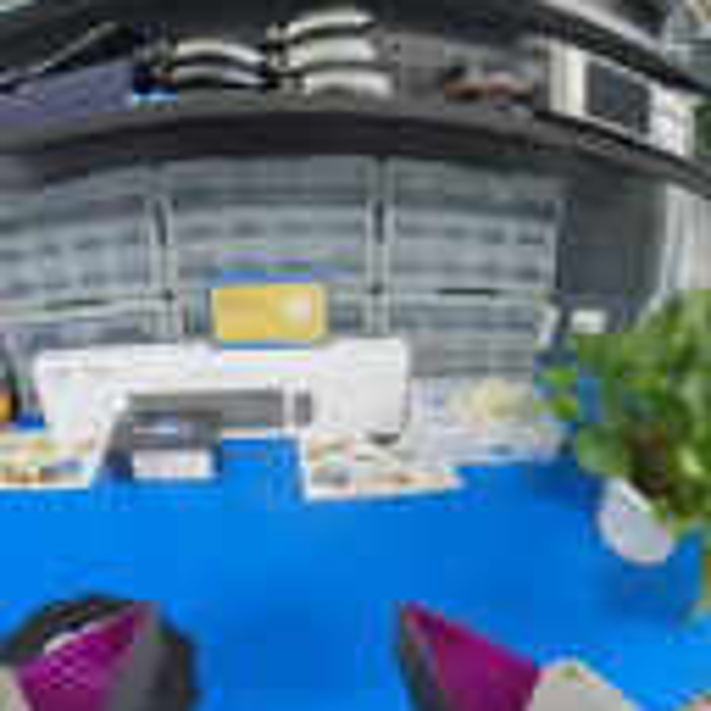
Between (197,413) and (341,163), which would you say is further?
(197,413)

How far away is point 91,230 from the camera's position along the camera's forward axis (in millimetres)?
588

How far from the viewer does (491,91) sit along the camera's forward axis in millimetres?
459

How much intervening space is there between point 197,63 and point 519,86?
1.220ft

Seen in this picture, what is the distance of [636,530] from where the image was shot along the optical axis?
1.577 ft

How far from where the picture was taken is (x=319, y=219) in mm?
638

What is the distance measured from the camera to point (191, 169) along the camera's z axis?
22.51 inches

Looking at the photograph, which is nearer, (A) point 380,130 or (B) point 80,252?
(B) point 80,252

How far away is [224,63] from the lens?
1.637 ft

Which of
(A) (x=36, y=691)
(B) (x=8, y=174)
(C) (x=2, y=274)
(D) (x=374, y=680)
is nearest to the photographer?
(A) (x=36, y=691)

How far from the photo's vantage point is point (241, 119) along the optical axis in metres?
0.70

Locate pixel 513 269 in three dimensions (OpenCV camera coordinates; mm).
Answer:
(246, -136, 716)

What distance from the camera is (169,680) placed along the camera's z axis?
0.34 metres

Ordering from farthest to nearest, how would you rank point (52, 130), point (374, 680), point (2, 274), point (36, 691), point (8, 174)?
point (8, 174), point (2, 274), point (52, 130), point (374, 680), point (36, 691)

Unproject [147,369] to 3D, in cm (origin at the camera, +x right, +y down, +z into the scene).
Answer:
(-28.1, 1.4, 61.9)

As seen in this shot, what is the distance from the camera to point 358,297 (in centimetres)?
69.4

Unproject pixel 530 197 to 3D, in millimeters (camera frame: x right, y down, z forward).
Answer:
(267, -239, 665)

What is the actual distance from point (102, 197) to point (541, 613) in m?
0.74

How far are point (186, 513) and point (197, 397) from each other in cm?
17.2

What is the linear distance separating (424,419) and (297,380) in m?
0.18

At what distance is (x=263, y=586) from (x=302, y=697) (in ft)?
0.45

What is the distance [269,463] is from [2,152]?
528mm

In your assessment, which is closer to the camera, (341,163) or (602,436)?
(602,436)
